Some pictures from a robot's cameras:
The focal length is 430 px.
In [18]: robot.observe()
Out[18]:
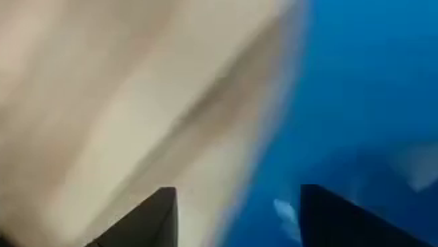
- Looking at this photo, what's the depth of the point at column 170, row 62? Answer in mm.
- 129 millimetres
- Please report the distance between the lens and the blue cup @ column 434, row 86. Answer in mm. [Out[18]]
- 119 millimetres
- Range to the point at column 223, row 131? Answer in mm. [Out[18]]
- 133 millimetres
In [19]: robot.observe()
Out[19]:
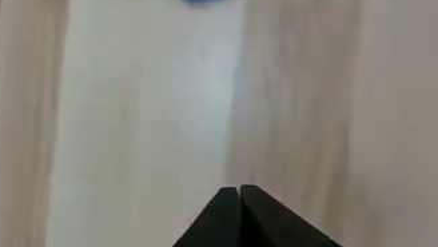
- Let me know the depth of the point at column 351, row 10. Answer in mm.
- 164 millimetres
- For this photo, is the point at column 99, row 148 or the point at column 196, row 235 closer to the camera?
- the point at column 196, row 235
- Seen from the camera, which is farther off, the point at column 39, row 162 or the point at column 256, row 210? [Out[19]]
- the point at column 39, row 162
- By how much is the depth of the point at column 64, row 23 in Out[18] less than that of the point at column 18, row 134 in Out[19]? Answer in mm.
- 88 millimetres
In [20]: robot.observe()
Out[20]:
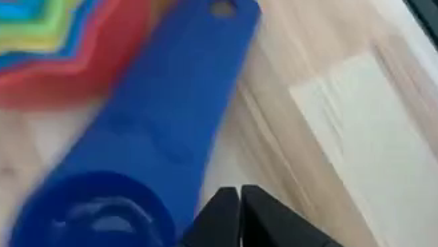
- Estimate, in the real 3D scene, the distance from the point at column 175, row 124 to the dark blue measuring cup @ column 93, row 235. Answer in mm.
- 43 millimetres
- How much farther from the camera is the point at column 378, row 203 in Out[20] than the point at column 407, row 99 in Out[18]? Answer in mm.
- 25 millimetres
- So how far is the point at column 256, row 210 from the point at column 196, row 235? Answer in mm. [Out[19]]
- 17 millimetres
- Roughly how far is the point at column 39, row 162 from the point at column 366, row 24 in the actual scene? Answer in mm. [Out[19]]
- 164 millimetres
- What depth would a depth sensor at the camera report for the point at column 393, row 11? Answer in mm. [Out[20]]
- 160 millimetres
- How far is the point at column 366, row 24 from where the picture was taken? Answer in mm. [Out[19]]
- 162 millimetres
